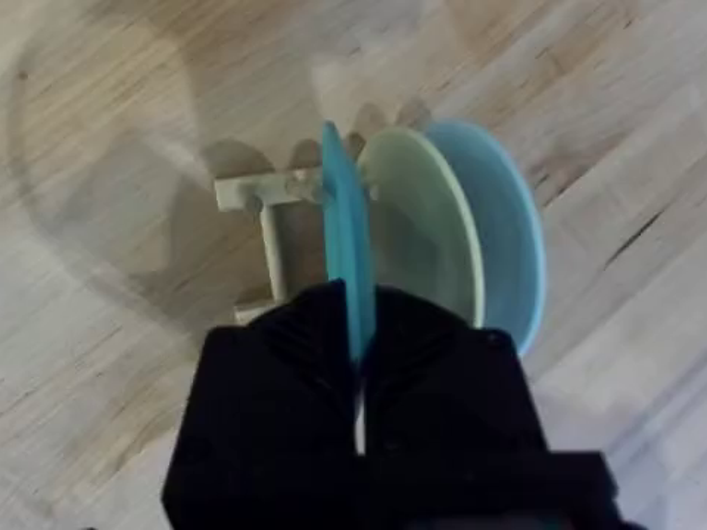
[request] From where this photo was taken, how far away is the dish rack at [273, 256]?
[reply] The estimated depth of the dish rack at [273, 256] from the camera is 0.289 metres.
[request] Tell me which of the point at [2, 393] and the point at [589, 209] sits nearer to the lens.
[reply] Weighing the point at [2, 393] against the point at [589, 209] for camera distance, the nearer is the point at [2, 393].
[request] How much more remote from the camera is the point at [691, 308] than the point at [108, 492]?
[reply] The depth of the point at [691, 308] exceeds that of the point at [108, 492] by 0.080 metres.
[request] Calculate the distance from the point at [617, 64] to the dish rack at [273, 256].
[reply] The dish rack at [273, 256] lies at a distance from the point at [617, 64] of about 0.235 metres.
